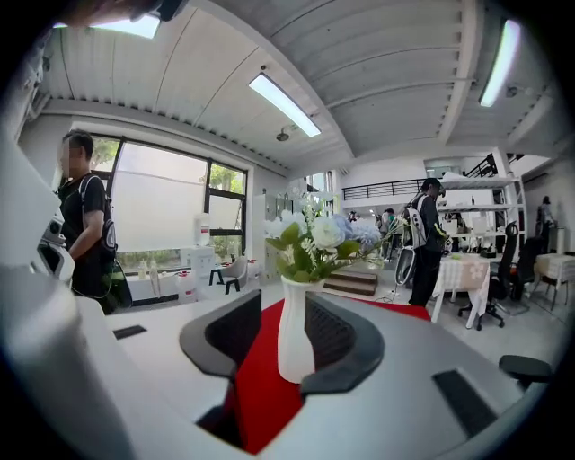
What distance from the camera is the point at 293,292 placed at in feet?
0.628

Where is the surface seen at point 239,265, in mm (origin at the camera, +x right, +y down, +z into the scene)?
(-554, 483, 1598)

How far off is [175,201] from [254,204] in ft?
5.230

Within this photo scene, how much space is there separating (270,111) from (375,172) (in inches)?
299.70

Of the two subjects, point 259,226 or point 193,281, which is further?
point 259,226

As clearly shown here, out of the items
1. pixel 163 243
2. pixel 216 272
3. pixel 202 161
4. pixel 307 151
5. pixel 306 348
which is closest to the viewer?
pixel 306 348

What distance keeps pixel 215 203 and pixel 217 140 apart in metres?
1.281

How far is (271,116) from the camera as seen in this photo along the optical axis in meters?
1.837

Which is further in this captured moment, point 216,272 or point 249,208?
point 249,208

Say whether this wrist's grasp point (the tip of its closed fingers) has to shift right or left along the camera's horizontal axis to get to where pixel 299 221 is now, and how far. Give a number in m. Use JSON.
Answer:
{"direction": "right", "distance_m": 0.029}

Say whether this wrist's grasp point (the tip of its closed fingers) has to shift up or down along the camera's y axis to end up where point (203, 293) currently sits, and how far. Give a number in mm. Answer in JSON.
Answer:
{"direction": "down", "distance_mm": 660}

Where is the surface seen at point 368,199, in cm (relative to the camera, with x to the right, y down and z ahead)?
(501.1, -162.7, 724.5)

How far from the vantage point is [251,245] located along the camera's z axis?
3022 mm

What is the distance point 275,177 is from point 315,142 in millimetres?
1470

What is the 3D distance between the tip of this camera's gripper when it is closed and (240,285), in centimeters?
143.7

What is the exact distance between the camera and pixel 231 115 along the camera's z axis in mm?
1731

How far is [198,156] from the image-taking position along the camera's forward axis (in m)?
2.326

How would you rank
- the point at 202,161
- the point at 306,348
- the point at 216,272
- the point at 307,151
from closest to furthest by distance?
the point at 306,348 → the point at 216,272 → the point at 202,161 → the point at 307,151

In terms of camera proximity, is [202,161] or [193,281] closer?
[193,281]

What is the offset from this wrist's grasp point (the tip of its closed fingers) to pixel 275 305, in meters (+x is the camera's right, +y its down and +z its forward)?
(-0.032, 0.287, 0.432)

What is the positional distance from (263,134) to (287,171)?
5.499ft

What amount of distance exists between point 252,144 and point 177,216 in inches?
83.55

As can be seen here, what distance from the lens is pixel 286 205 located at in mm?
3198

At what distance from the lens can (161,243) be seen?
197.1cm

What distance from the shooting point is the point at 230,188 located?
2.970 meters

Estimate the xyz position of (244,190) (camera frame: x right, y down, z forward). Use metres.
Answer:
(-0.972, -0.873, 3.219)

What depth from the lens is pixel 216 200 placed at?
2712mm
